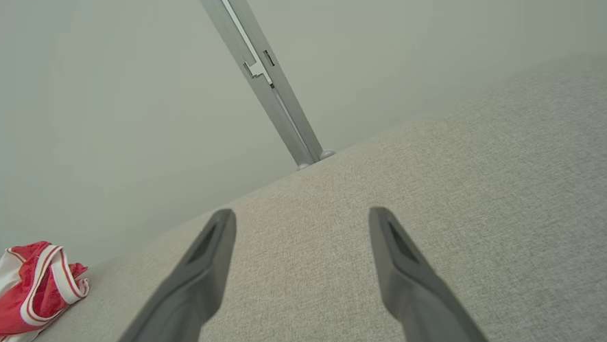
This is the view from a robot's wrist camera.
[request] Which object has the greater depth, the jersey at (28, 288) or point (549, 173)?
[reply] Looks like the jersey at (28, 288).
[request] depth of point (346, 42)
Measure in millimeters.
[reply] Depth: 658 millimeters.
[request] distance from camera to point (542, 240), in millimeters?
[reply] Point (542, 240) sits about 218 millimeters away.
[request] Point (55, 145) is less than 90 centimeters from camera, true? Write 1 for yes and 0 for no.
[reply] 1
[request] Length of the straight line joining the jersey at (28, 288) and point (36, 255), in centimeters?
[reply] Straight line: 4.4 centimeters.
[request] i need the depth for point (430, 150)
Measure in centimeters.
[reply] Its depth is about 35.7 centimeters.
